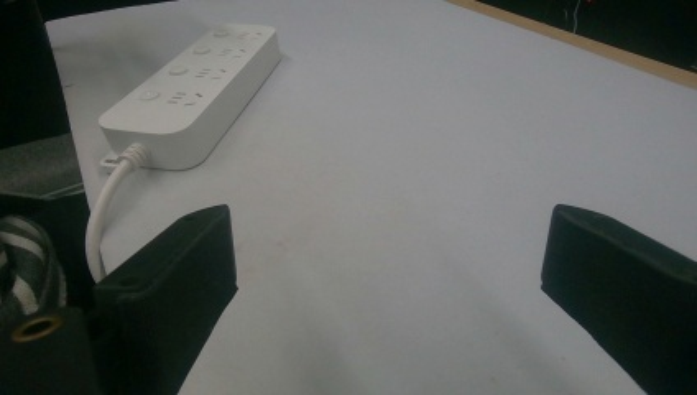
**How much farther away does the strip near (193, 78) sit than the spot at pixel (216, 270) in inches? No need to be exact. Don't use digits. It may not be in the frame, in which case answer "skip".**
eight inches

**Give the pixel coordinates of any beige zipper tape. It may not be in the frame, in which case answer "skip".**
skip

